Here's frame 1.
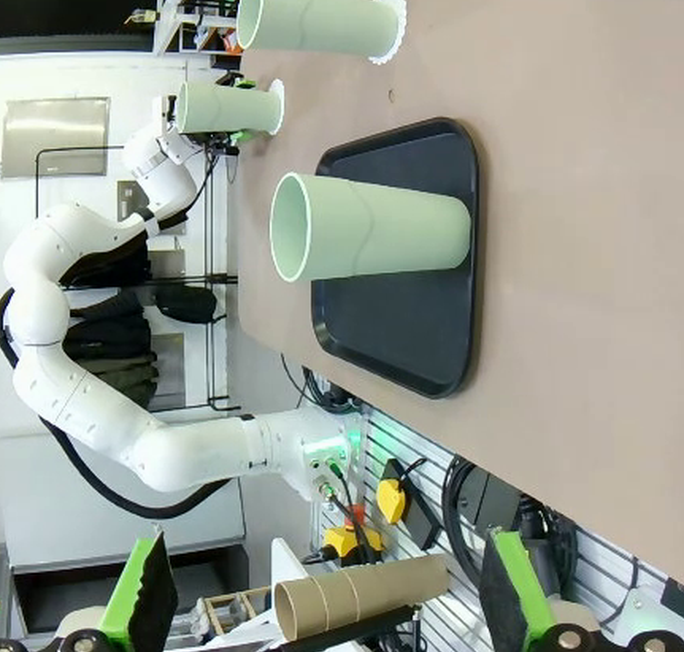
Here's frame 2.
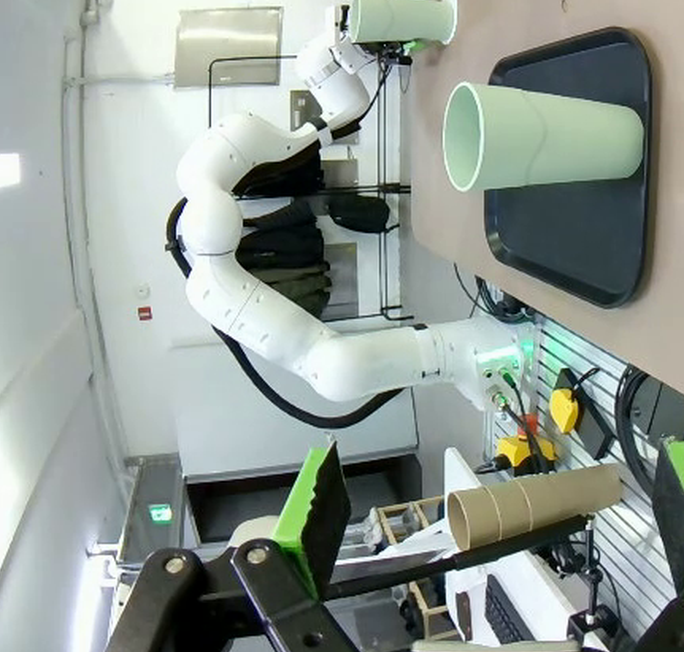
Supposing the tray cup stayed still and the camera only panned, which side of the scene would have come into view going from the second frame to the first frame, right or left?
right
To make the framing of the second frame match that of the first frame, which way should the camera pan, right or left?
right
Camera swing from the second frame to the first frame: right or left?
right
